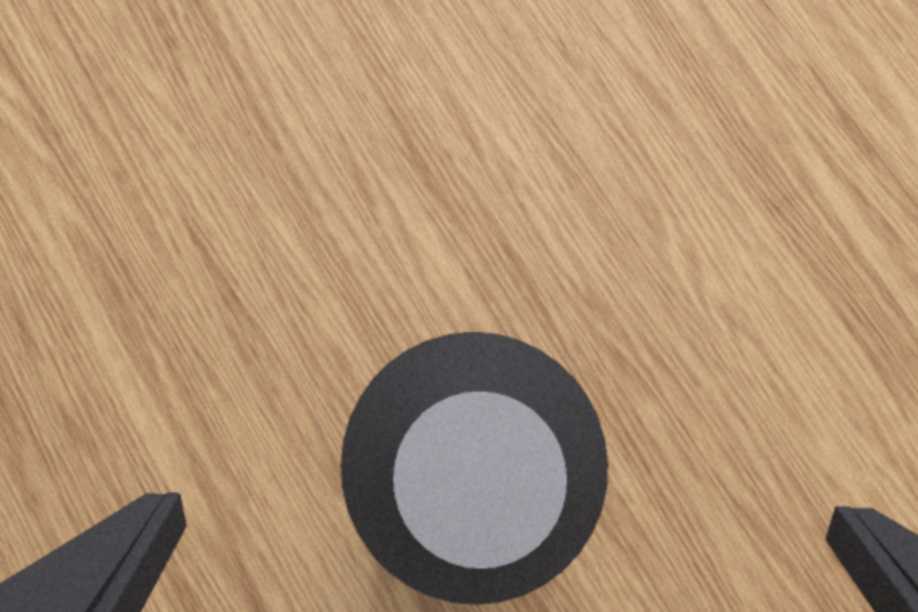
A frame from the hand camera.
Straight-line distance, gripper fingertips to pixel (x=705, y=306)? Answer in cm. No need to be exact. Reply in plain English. The fingertips are 18 cm from pixel (x=705, y=306).
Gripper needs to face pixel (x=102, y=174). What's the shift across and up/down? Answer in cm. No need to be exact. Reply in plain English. 15 cm left and 1 cm up to line up with pixel (x=102, y=174).
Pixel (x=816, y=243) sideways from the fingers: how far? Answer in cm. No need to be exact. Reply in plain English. 13 cm right, roughly.
